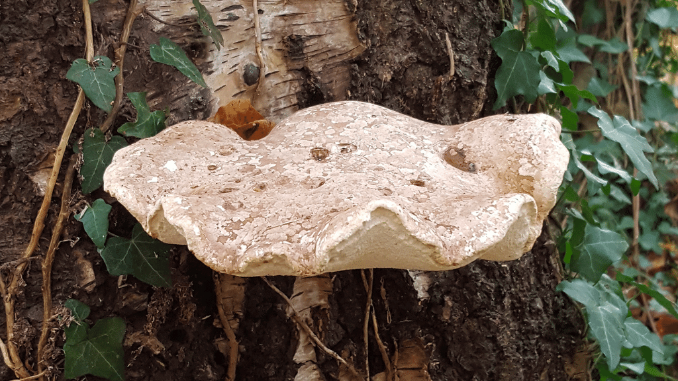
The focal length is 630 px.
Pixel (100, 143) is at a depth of 32 cm.
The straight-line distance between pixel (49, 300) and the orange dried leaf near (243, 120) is 14 cm.
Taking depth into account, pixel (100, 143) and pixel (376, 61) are 17 cm apart.
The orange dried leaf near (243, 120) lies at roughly 35 cm from the camera.
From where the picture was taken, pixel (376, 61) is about 39 cm away.
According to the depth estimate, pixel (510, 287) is 39 cm from the camera.
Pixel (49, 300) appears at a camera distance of 32 cm.
